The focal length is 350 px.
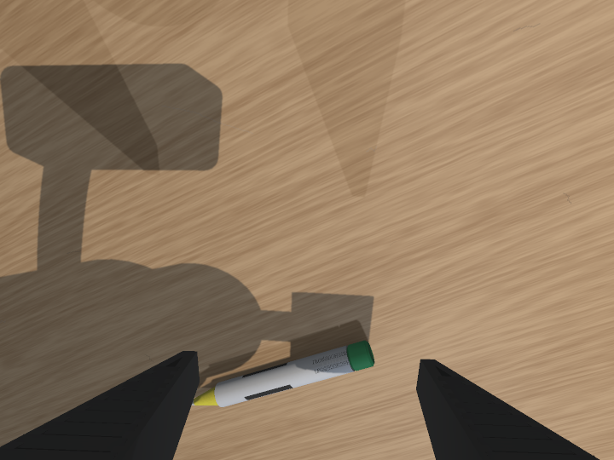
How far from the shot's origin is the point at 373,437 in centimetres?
19.2

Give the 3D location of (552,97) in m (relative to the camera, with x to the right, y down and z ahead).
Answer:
(0.089, -0.048, 0.128)

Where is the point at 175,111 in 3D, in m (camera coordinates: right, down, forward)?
(-0.053, -0.048, 0.142)

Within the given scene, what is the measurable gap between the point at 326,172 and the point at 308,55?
44 millimetres

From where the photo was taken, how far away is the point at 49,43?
0.450 feet

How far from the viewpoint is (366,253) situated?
0.155 m

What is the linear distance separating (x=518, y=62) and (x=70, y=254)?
206 mm

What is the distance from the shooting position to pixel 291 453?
0.661 feet

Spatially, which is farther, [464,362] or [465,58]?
[464,362]

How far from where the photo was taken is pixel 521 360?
0.549 feet

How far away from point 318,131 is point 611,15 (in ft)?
0.345

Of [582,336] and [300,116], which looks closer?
[300,116]

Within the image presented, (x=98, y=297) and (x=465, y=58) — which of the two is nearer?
(x=465, y=58)

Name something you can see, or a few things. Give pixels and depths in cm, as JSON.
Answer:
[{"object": "marker", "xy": [289, 375], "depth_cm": 16.9}]

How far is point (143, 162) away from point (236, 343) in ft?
0.317

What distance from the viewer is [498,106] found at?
0.131m

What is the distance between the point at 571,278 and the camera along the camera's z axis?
0.151 metres

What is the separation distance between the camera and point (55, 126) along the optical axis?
148 mm
